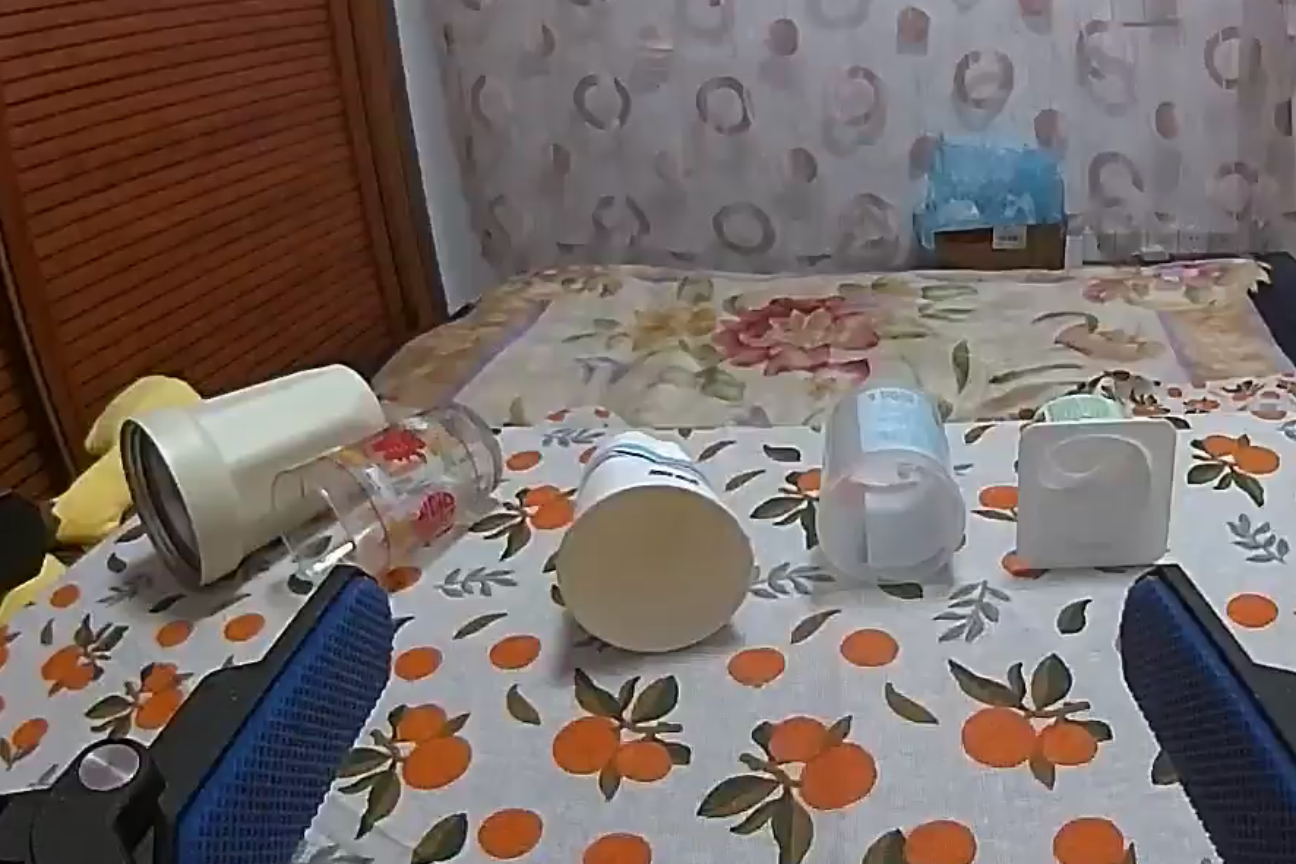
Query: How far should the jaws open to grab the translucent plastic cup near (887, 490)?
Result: 5.4 cm
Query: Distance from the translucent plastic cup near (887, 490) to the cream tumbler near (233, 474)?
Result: 30.0 cm
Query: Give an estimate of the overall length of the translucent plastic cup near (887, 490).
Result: 8.5 cm
